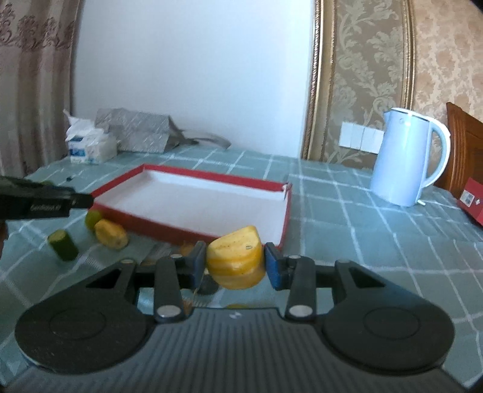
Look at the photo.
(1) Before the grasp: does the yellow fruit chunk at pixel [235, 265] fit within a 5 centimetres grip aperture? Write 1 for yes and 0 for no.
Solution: 1
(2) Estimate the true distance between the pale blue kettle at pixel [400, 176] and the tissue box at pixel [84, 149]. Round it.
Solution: 84 centimetres
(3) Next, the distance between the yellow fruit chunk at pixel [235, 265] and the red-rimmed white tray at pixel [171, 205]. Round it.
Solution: 29 centimetres
